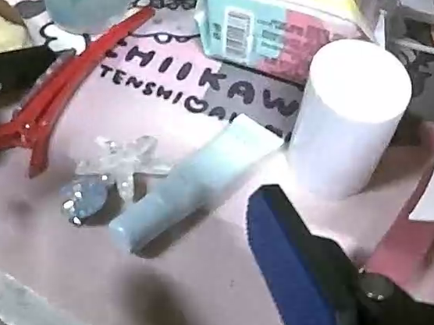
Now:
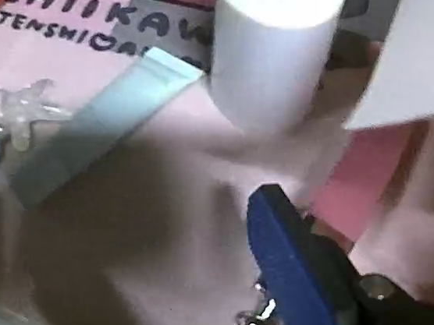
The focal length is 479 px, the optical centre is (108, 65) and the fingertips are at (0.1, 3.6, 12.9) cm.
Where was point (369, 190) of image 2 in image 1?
[412, 254]
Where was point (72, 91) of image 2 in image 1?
[171, 149]
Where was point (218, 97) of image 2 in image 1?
[294, 162]
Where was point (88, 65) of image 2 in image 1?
[184, 125]
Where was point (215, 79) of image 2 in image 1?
[294, 148]
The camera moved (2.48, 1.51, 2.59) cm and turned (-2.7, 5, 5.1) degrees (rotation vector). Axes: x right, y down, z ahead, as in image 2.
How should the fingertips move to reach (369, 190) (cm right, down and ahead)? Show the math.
In image 1: (412, 254)
Lens distortion: too large to triangulate
Estimated depth ≈ 12.1 cm
Right of the camera ≈ 7.6 cm
Down from the camera ≈ 3.6 cm
From the fingertips = (right, down, depth) - fingertips = (7.6, 3.6, 12.1) - (0.1, 3.6, 12.9) = (7.5, 0.0, -0.8) cm
Between the fingers? no
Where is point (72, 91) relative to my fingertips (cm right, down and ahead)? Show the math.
In image 1: (171, 149)
Lens distortion: small
Corrected for the turn = (171, 149) rotated by (2.7, -5, -5.1) degrees = (135, 121)
Disparity in x = 135 - 72 = 63 px
Pixels from centre = 135 - 108 = 27 px
Depth = (focal length · move right - pixels from centre · move ahead) / disparity = (479 · 2.48 - 27 · 2.59) / 63 = (1187.92 - 69.93) / 63 = 1117.99 / 63 = 17.7 cm
Right of the camera = (x - centre x) · depth / focal length = (72 - 108) · 17.7 / 479 = -1.3 cm
Down from the camera = (y - centre y) · depth / focal length = (91 - 65) · 17.7 / 479 = 1.0 cm
From the fingertips = (right, down, depth) - fingertips = (-1.3, 1.0, 17.7) - (0.1, 3.6, 12.9) = (-1.4, -2.6, 4.8) cm
Between the fingers? no
